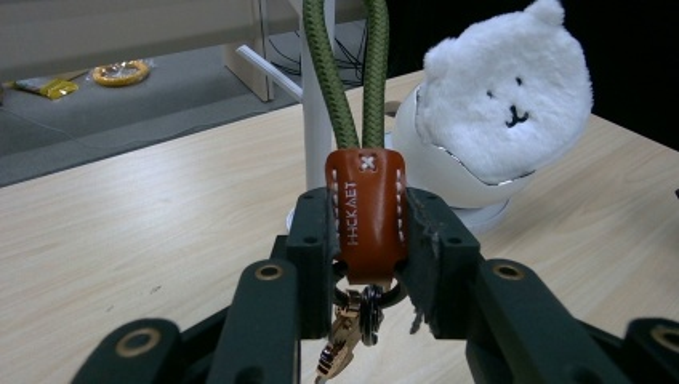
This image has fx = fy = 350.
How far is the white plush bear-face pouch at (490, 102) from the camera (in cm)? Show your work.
True size ≈ 14.2 cm
Opposite edges: (417, 130), (585, 67)
Size in the image = √((585 − 417)² + (130 − 67)²) = 179 px
Depth = focal length × true size / size in the image = 350 × 14.2 / 179 = 27.8 cm
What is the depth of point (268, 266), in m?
0.070
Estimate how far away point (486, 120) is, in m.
0.277
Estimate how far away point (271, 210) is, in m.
0.342
